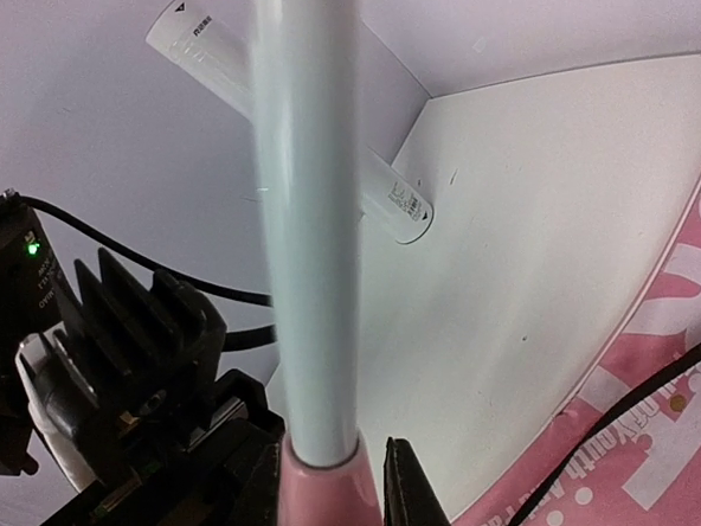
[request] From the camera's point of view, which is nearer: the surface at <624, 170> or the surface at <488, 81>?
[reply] The surface at <624, 170>.
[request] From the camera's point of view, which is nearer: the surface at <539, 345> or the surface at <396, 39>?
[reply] The surface at <539, 345>.
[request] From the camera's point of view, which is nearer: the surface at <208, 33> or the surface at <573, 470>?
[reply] The surface at <573, 470>.
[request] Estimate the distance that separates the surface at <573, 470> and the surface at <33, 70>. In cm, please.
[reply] 66.8 cm.
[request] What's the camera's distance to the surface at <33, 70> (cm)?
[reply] 35.5 cm.
